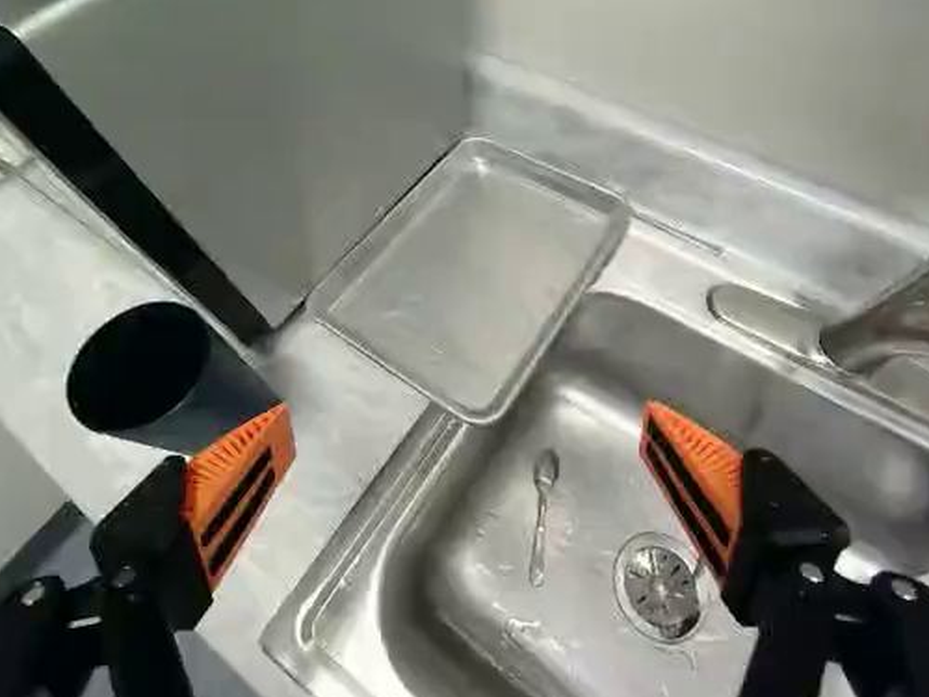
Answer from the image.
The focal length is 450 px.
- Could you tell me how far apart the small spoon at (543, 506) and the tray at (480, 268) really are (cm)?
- about 32.3 cm
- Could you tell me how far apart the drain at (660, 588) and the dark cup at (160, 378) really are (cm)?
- about 58.8 cm
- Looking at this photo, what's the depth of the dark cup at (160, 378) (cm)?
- about 34.6 cm
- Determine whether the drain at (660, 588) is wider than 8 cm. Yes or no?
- yes
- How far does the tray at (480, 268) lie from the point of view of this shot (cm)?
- about 50.5 cm
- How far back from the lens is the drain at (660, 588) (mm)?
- about 541 mm
